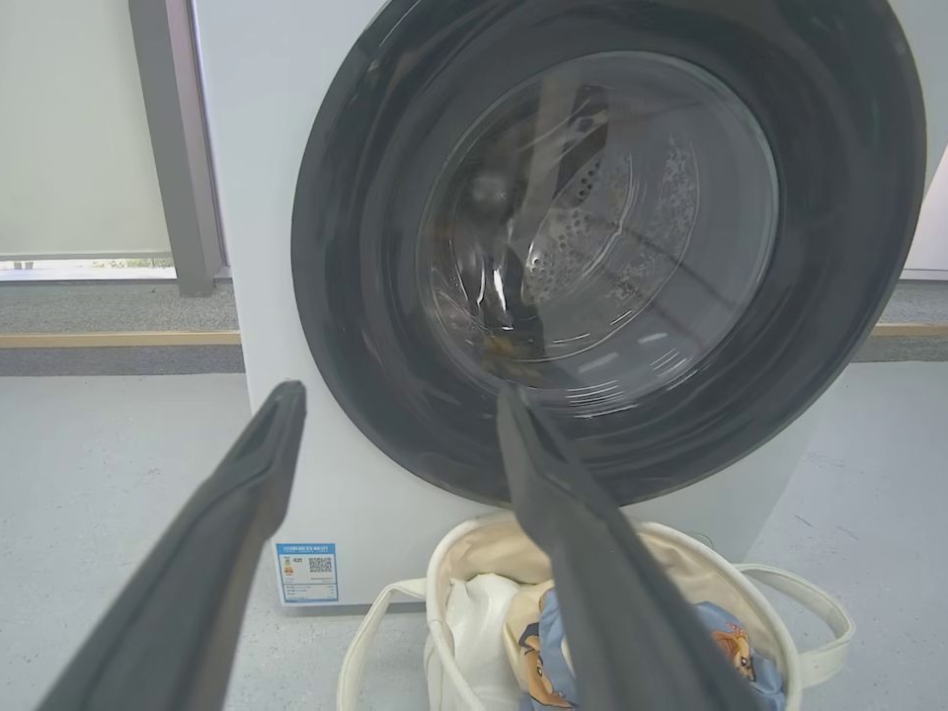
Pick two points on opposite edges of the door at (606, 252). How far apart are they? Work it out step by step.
True size ≈ 47.0 cm
Opposite edges: (292, 252), (907, 252)
Size in pixels = 907 - 292 = 615 px
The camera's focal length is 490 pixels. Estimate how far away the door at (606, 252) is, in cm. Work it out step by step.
Distance from the camera = focal length × true size / size in pixels = 490 × 47.0 / 615 = 37.4 cm
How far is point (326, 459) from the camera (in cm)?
48.2
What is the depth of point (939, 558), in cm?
70.6
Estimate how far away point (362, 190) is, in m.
0.341
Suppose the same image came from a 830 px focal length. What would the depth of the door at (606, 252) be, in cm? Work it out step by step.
Distance from the camera = focal length × true size / size in pixels = 830 × 47.0 / 615 = 63.4 cm
